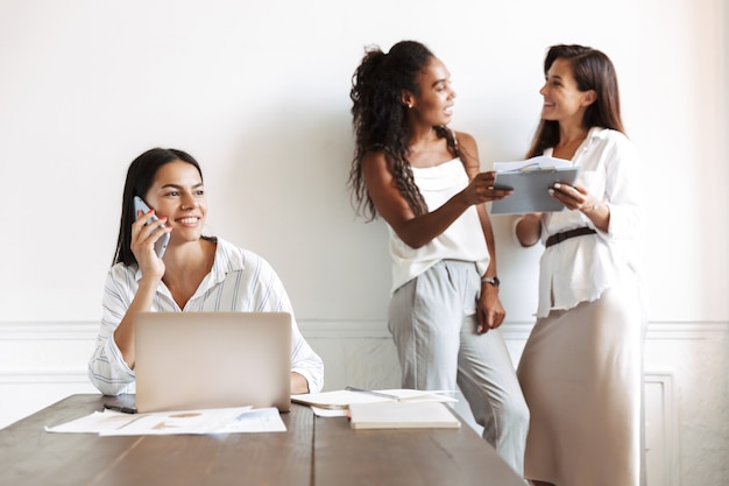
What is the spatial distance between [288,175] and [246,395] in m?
1.76

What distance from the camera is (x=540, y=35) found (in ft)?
11.3

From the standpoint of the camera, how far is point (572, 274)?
2.96 meters

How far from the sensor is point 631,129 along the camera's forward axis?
3.46 meters

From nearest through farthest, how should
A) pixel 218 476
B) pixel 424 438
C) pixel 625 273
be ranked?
1. pixel 218 476
2. pixel 424 438
3. pixel 625 273

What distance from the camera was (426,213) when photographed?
2.99 m

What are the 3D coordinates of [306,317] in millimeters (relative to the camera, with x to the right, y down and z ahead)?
(-224, 290, 3412)

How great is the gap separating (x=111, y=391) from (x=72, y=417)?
0.38m

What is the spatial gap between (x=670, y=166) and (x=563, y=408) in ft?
3.63

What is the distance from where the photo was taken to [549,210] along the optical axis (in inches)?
113

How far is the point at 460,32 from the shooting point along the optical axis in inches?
136

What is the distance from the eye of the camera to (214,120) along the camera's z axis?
11.3ft

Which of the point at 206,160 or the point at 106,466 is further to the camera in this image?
the point at 206,160

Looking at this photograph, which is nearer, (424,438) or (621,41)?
(424,438)

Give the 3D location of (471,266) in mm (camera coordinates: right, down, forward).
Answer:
(377, 82, 3105)

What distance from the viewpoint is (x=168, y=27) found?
11.3ft

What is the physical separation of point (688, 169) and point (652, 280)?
0.46 m

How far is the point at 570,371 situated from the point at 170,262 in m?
1.39

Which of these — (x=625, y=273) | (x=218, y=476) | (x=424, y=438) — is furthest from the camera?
(x=625, y=273)

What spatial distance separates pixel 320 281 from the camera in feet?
11.2

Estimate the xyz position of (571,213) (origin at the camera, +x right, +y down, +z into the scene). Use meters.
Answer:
(0.71, -0.10, 3.00)

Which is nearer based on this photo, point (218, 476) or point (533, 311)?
point (218, 476)

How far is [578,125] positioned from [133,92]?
1.71m
